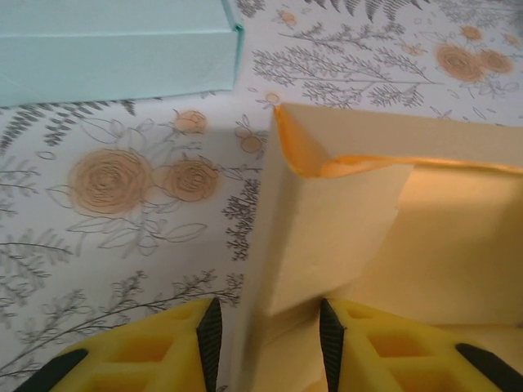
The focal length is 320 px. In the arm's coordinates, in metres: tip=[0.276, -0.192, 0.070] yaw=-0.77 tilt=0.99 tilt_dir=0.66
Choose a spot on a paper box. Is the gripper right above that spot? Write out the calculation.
Paper box: at (458, 237)
Going straight down, the gripper lands at: (270, 312)
Offset right in the image ≈ 0.080 m
Offset up in the image ≈ 0.032 m
Image right, in the arm's axes = (cos(yaw), sin(yaw)) = (cos(-0.77), sin(-0.77)) = (0.718, -0.696)
Image up, in the arm's axes = (-sin(yaw), cos(yaw)) = (0.696, 0.718)
Move = offset right * image right + offset up * image up = 0.080 * (0.718, -0.696) + 0.032 * (0.696, 0.718) = (0.080, -0.033) m
Goal = tip + move = (0.276, -0.192) + (0.080, -0.033) = (0.356, -0.225) m
Length of the move = sqrt(0.080^2 + (-0.033)^2) = 0.087 m
Lined up (within 0.02 m)? 0.087 >= 0.02, so no
